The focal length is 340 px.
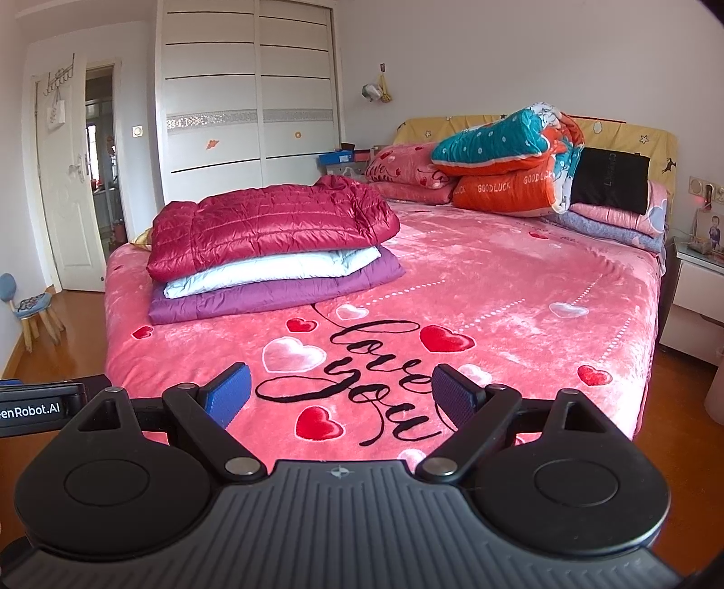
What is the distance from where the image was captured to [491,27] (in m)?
1.51

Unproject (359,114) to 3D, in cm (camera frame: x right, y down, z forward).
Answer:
(6.2, -165.9, 271.8)

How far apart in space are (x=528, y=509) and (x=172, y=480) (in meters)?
0.06

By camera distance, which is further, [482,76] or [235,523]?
[482,76]

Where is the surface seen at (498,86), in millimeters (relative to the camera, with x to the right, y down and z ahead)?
(920, -1351, 1686)

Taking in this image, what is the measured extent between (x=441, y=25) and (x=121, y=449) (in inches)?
107.70

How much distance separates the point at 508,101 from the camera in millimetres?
1678

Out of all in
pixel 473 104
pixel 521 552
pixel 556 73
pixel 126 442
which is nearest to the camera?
pixel 521 552

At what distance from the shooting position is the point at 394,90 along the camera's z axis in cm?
235.0

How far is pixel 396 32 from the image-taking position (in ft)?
6.87

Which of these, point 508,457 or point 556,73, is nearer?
point 508,457

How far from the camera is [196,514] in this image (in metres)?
0.04

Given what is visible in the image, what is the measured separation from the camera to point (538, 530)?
0.04m

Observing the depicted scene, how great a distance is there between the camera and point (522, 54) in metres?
1.46

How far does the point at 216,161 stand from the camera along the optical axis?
2525mm

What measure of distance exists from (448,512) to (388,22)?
3130mm

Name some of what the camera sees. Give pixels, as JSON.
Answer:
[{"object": "bed", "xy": [520, 289]}]

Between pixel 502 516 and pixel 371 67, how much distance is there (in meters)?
3.14
